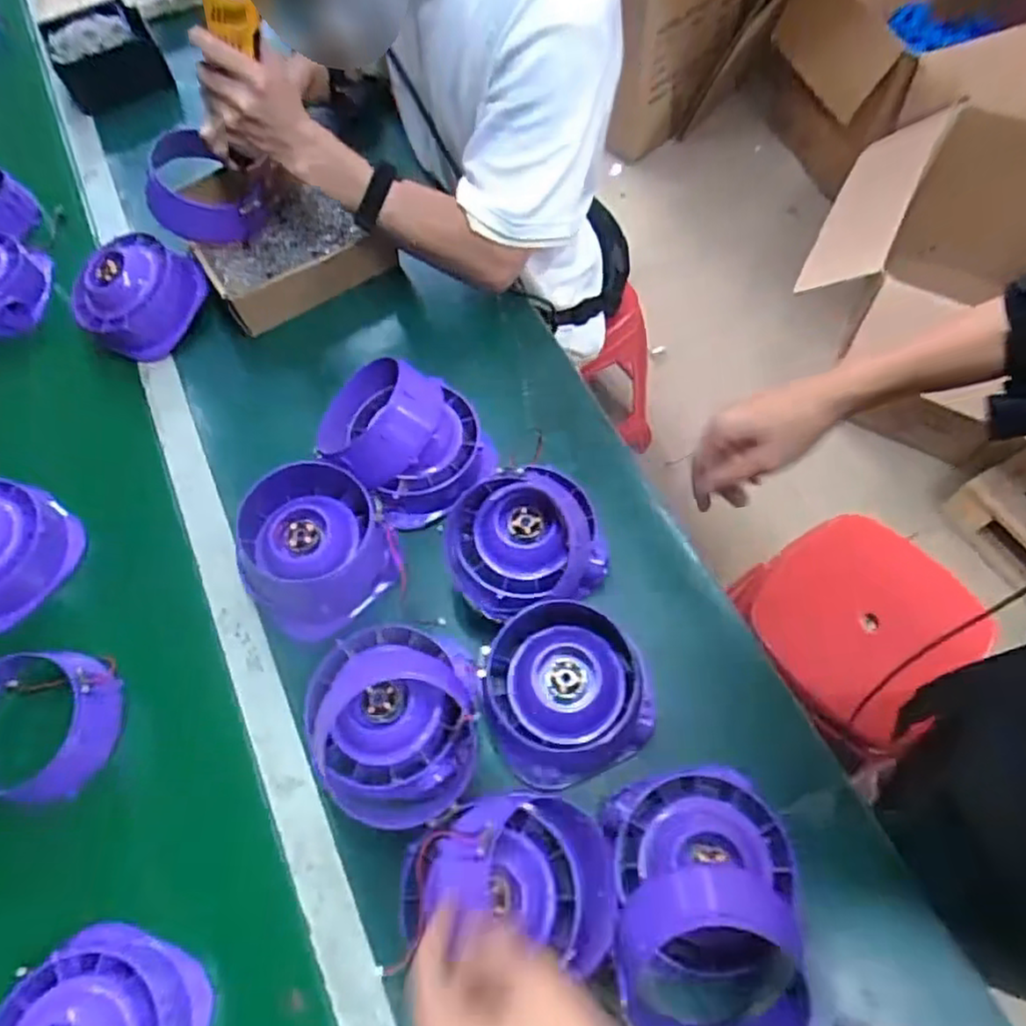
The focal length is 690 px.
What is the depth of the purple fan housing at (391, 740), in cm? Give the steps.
Endpoints: (391, 626), (391, 831)
Actual size ~ 17.0 cm
Size in the image = 831 - 626 = 205 px
Depth = focal length * actual size / size in the image = 690 * 17.0 / 205 = 57.2 cm
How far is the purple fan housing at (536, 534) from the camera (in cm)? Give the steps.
Endpoints: (447, 562), (595, 515)
Actual size ~ 14.2 cm
Size in the image = sqrt((595 - 447)**2 + (562 - 515)**2) = 155 px
Depth = focal length * actual size / size in the image = 690 * 14.2 / 155 = 63.2 cm
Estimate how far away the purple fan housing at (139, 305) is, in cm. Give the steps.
Endpoints: (84, 265), (190, 327)
Actual size ~ 14.0 cm
Size in the image = sqrt((190 - 84)**2 + (327 - 265)**2) = 123 px
Depth = focal length * actual size / size in the image = 690 * 14.0 / 123 = 78.5 cm
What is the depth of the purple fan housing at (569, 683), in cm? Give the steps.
Endpoints: (561, 600), (561, 789)
Actual size ~ 15.6 cm
Size in the image = 789 - 600 = 189 px
Depth = focal length * actual size / size in the image = 690 * 15.6 / 189 = 57.0 cm
